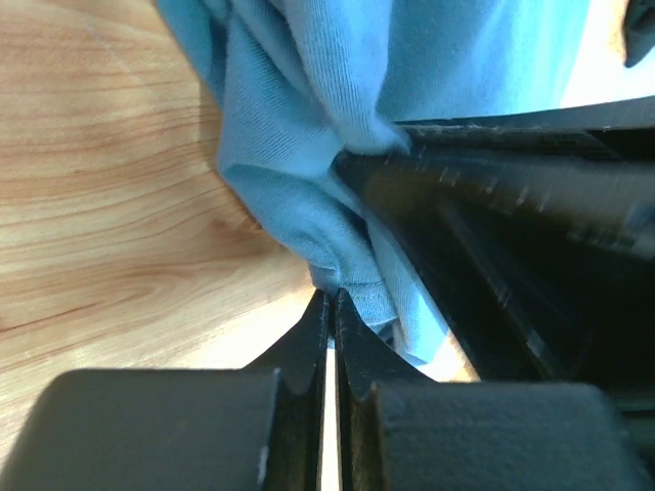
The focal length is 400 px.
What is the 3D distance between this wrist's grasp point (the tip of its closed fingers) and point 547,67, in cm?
13.3

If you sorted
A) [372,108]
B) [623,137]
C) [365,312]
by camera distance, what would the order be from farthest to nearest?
[365,312] → [372,108] → [623,137]

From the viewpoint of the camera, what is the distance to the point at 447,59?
12.0cm

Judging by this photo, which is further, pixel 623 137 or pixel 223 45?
pixel 223 45

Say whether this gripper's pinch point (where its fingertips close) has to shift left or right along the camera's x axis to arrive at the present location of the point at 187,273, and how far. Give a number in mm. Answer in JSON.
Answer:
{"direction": "left", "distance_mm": 43}

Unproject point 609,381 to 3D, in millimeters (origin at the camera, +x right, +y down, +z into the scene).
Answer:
(49, 24, 71)

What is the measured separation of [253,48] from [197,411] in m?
0.090

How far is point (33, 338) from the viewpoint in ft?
0.302

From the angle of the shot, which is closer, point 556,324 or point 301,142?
point 556,324

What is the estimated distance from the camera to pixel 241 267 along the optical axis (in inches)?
5.32

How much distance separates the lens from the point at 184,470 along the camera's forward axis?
0.094ft

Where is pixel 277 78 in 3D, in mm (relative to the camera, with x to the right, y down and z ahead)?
(-14, -43, 99)

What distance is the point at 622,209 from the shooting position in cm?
6.1

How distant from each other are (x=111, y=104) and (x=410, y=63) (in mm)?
81

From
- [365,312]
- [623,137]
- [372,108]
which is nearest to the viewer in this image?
[623,137]

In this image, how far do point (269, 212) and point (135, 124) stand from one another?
42 mm

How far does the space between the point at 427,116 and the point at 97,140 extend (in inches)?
3.60

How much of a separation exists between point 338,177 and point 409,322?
6.3 centimetres

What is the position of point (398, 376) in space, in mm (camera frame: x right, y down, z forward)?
(5, 11, 33)

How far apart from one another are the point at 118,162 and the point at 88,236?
0.063ft

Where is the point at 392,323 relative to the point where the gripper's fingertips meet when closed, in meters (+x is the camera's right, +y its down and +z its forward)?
(0.023, 0.009, 0.005)

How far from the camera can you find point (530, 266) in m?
0.077

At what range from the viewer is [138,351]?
115 millimetres

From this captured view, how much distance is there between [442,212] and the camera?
0.088m

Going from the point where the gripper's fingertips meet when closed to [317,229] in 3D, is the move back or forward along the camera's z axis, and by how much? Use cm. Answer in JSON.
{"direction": "back", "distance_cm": 2.4}

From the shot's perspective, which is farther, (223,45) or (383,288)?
(383,288)

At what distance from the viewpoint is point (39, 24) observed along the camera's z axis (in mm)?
76
